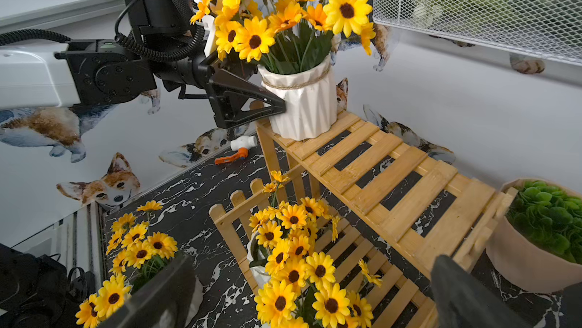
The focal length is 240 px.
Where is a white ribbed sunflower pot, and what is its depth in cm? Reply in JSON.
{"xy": [307, 88], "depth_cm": 26.0}
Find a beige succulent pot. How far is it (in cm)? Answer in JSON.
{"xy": [539, 272], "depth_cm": 34.7}
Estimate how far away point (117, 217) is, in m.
0.601
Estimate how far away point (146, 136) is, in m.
0.663
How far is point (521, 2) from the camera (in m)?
0.291
